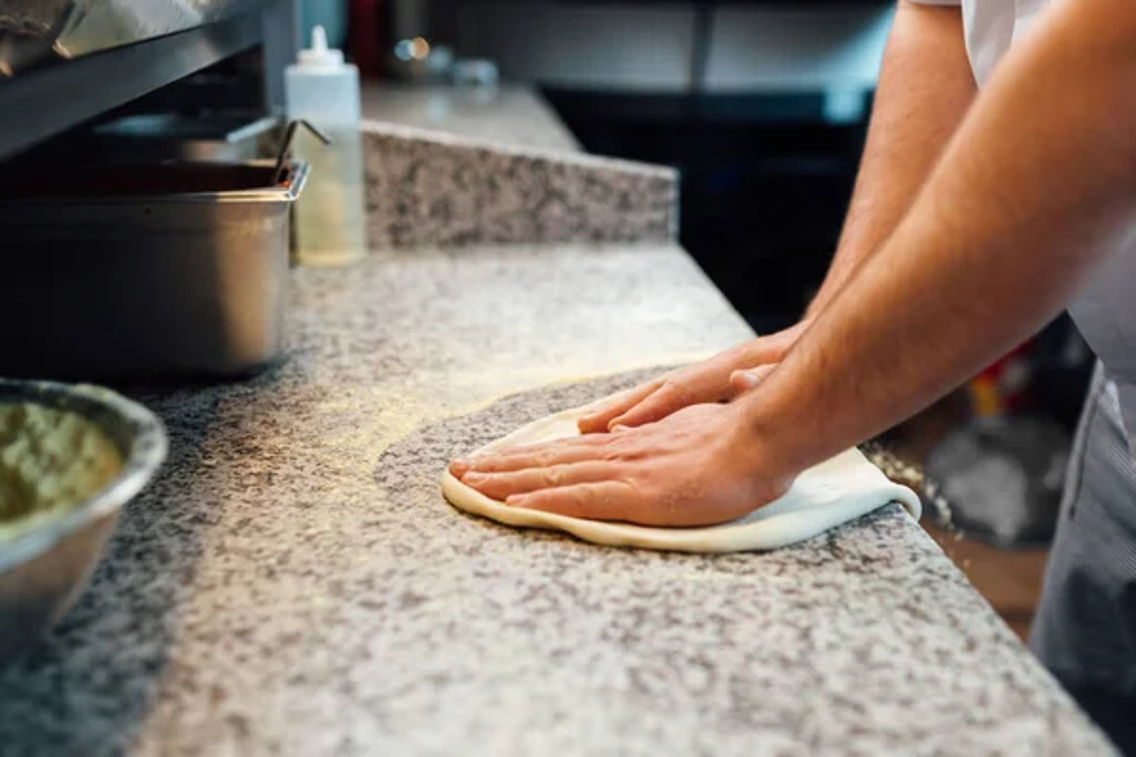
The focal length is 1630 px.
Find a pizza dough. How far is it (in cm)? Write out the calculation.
Pixel: (748, 532)
Edges: (442, 491), (919, 510)
Size in the image = √((919 − 442)² + (510 − 491)²) = 477 px
Actual size ≈ 29.9 cm
Depth = focal length × actual size / size in the image = 1630 × 29.9 / 477 = 102.2 cm
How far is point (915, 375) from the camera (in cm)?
94.1
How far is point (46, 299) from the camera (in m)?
1.141
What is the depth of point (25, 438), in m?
0.916
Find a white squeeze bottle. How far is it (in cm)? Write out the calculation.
Pixel: (328, 163)
Edges: (320, 27), (336, 264)
Size in the image = √((336 − 320)² + (264 − 27)²) = 238 px
Actual size ≈ 21.9 cm
Depth = focal length × actual size / size in the image = 1630 × 21.9 / 238 = 150.0 cm
